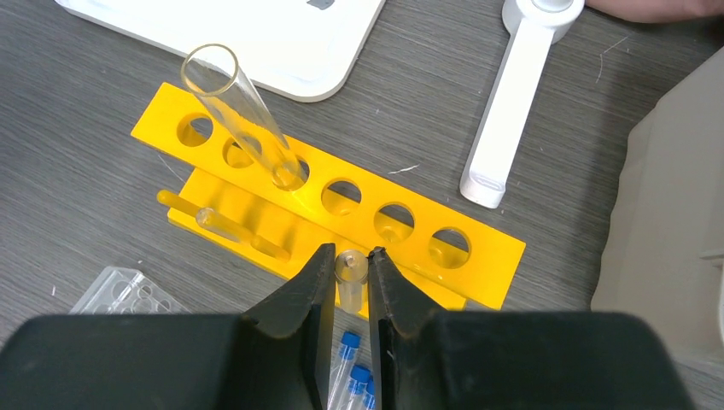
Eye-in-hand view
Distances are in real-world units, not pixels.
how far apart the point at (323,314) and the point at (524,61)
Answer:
Roughly 11.3 in
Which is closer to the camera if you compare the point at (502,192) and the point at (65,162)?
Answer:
The point at (502,192)
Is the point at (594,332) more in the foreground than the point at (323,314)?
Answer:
Yes
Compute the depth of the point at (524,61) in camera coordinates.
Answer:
Roughly 11.5 in
